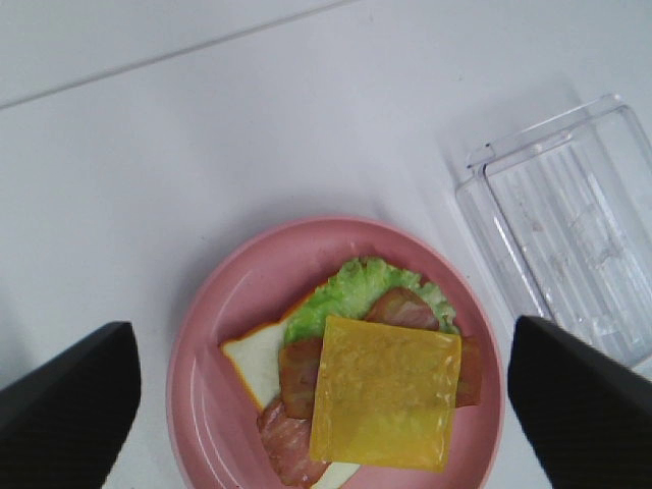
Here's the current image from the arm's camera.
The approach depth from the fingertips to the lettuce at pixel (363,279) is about 18 cm.
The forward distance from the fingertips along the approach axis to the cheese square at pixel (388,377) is 15 cm.
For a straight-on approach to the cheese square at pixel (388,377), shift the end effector 4 cm to the right and 12 cm down.
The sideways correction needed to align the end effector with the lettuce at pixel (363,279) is 3 cm to the right.
